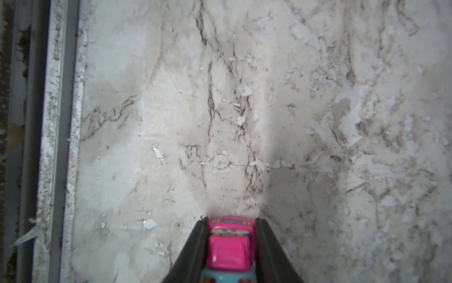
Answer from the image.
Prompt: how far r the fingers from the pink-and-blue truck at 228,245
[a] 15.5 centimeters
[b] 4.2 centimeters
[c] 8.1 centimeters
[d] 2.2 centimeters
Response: d

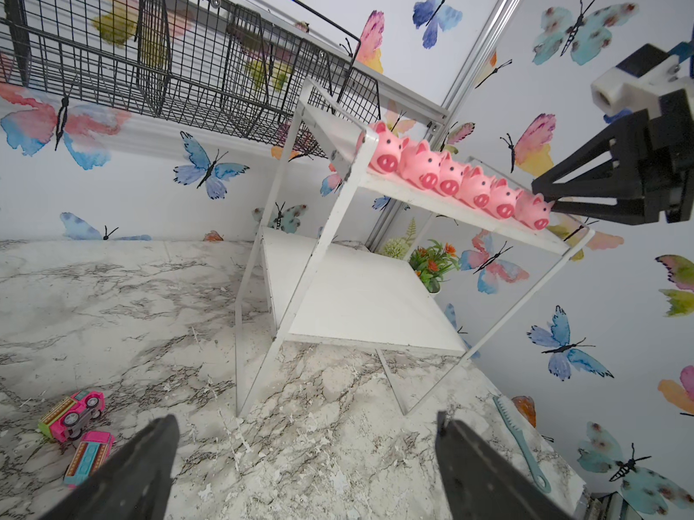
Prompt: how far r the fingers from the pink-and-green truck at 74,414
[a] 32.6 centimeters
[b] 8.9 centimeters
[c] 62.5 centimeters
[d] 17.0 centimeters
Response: a

